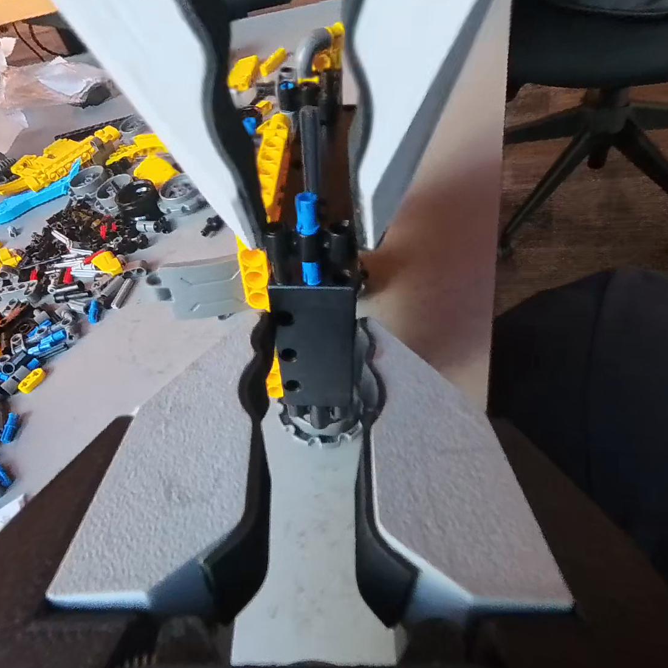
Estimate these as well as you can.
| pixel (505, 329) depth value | 38.2 centimetres |
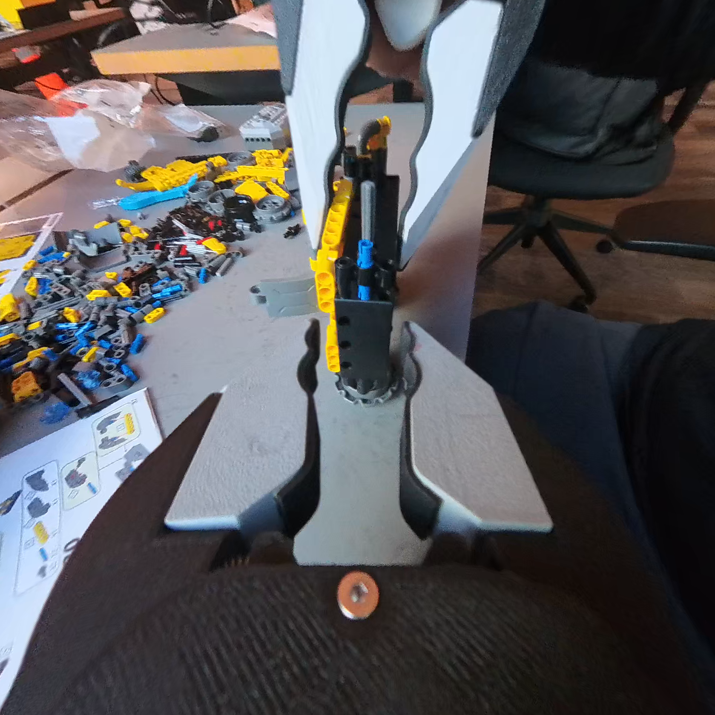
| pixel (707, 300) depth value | 113.7 centimetres |
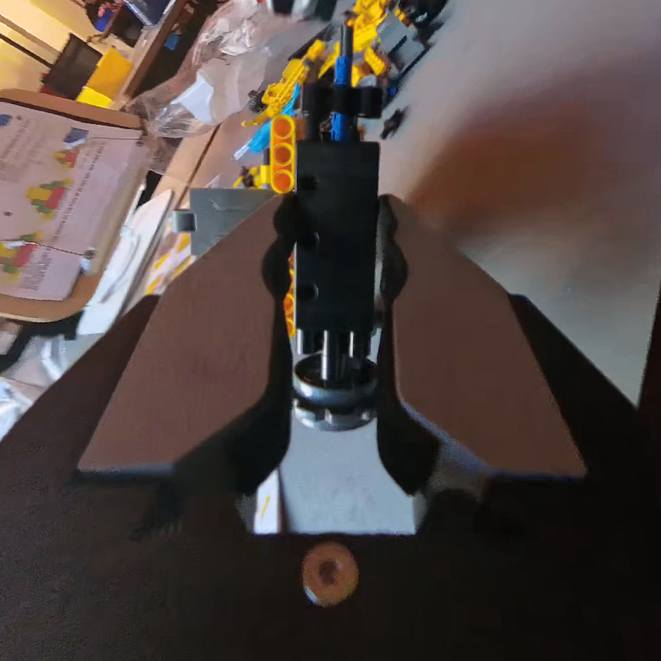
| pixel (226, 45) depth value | 59.9 centimetres |
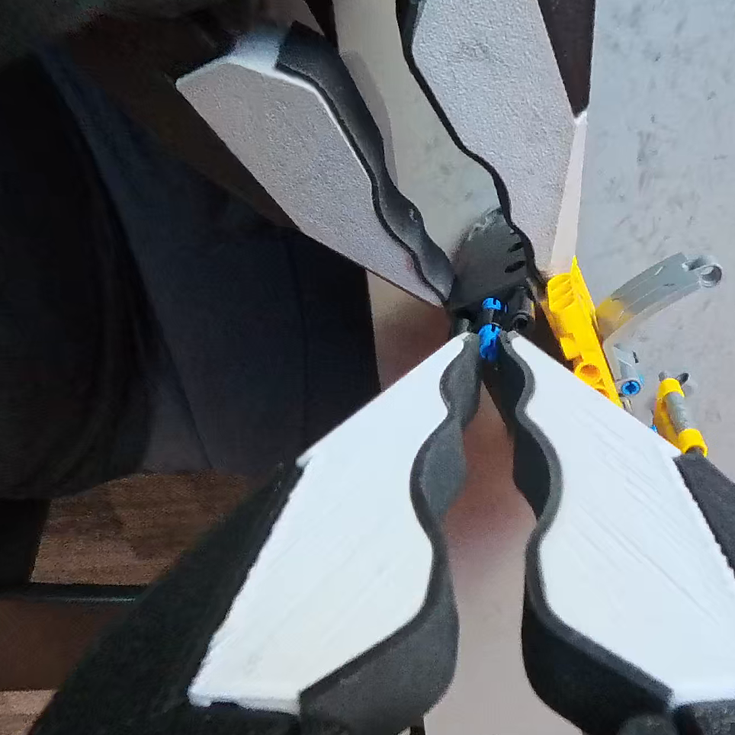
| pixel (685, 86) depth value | 20.7 centimetres |
